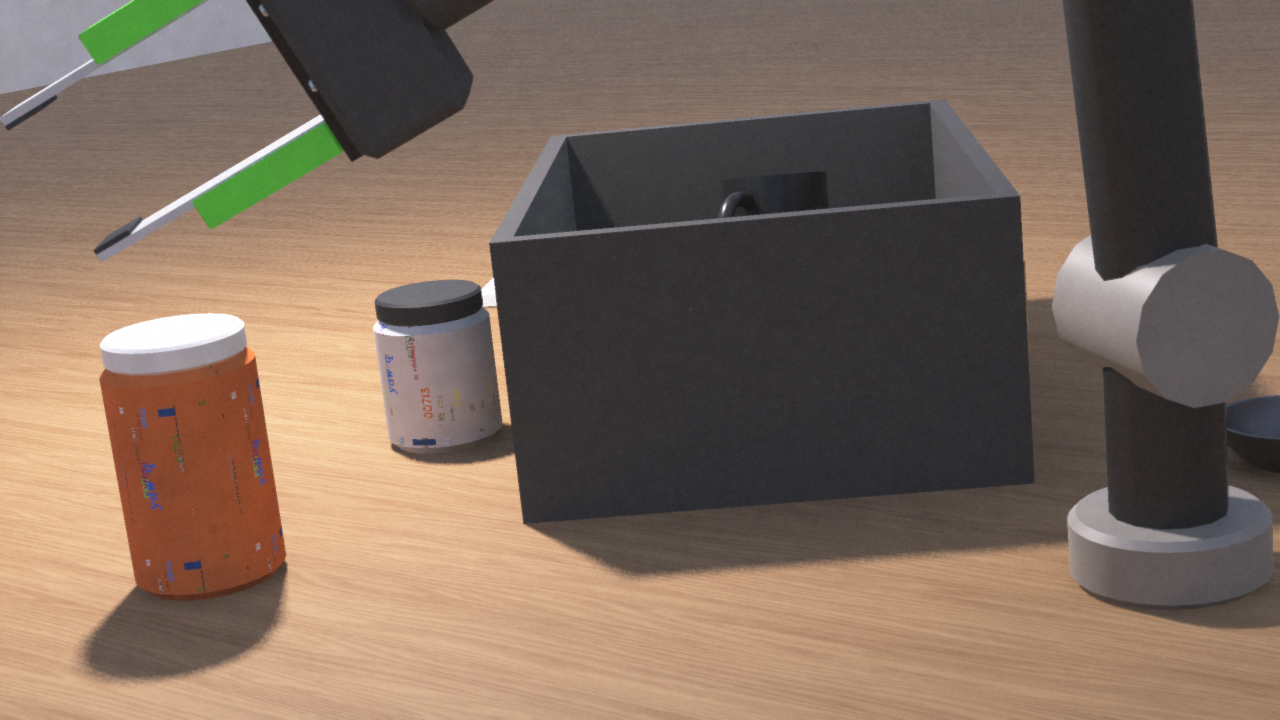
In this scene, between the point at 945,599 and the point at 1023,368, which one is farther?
the point at 1023,368

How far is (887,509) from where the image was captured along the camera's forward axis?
1.120m

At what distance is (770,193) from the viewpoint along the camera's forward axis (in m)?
1.298

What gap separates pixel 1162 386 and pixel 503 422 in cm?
56.7

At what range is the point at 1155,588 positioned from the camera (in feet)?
3.084

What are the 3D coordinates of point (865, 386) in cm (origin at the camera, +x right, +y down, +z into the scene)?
(13.0, 1.5, 112.6)

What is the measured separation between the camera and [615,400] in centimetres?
113.5

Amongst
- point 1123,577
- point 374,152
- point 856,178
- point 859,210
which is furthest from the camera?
point 856,178

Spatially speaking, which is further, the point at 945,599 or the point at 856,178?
the point at 856,178

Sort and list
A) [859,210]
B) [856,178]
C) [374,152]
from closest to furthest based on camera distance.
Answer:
[374,152] → [859,210] → [856,178]

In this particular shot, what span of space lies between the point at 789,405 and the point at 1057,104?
58.64 inches

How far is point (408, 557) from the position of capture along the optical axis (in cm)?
112.2

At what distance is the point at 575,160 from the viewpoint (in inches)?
58.70

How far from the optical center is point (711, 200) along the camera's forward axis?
1.494 metres

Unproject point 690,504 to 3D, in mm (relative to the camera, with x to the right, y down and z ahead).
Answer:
(30, 85, 1150)

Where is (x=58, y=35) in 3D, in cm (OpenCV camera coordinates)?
(-123.5, -68.9, 416.1)

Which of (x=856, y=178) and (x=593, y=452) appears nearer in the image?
(x=593, y=452)

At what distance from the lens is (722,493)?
45.17 inches

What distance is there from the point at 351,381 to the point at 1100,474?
62.1 centimetres

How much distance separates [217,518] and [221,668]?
0.361ft

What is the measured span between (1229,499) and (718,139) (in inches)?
23.67

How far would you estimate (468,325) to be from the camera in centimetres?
129.5

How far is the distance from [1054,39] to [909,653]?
2.400 meters
